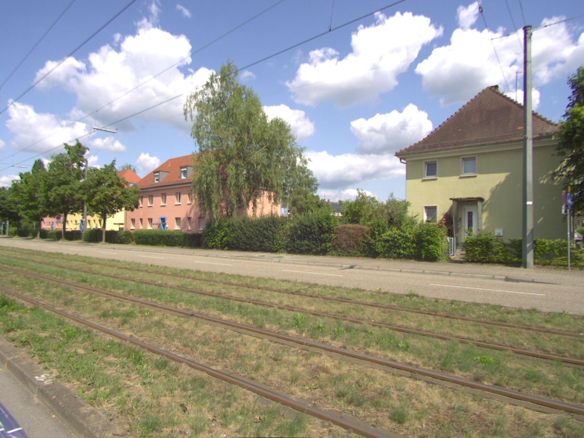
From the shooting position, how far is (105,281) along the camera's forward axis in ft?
38.7

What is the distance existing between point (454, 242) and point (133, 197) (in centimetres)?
3411

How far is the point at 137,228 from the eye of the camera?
4652cm

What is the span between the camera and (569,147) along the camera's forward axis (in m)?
17.9

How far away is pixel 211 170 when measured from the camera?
92.2 ft

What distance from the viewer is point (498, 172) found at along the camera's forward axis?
2146 cm

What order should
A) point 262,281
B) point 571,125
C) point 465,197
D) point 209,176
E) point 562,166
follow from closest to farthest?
point 262,281, point 571,125, point 562,166, point 465,197, point 209,176

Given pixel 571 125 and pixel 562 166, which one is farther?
pixel 562 166

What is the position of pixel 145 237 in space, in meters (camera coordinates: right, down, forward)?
(-15.33, 1.87, 37.29)

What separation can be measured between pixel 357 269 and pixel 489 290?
7.34 meters

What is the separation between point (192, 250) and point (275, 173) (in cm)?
1046

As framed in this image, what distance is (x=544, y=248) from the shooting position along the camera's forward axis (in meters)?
16.8

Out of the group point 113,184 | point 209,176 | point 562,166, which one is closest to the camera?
point 562,166

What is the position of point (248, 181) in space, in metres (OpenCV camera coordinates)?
(-3.74, -3.07, 30.46)

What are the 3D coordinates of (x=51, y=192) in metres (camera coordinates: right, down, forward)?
(-32.24, -3.42, 47.23)

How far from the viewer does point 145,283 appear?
36.6 feet

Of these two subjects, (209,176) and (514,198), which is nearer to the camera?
(514,198)

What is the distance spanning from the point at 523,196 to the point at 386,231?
7.56 meters

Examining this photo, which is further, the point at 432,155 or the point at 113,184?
the point at 113,184

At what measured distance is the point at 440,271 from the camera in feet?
57.4

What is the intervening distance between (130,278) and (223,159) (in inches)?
695

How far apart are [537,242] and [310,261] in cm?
1207

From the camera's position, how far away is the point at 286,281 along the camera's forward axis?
13.0 metres
